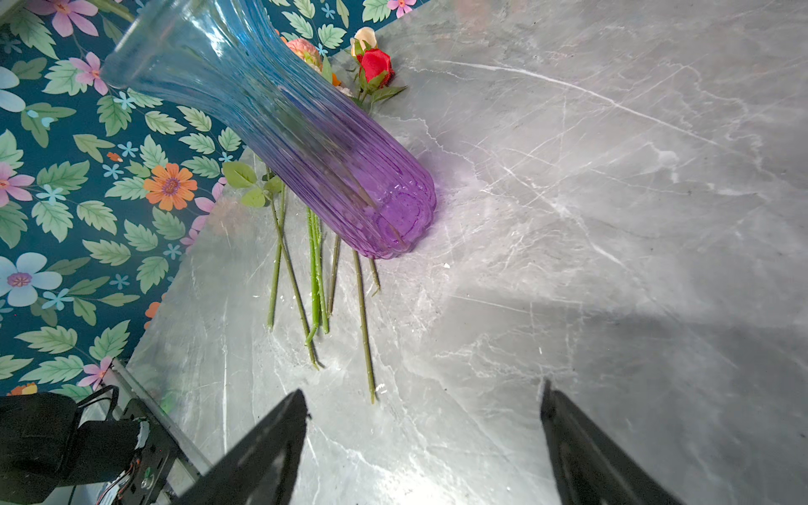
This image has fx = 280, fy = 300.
Relative move from jaws to the vase, in mm? Roughly is fine. Don't use digits.
Answer: left one hundred thirteen millimetres, up one hundred four millimetres and forward one hundred thirteen millimetres
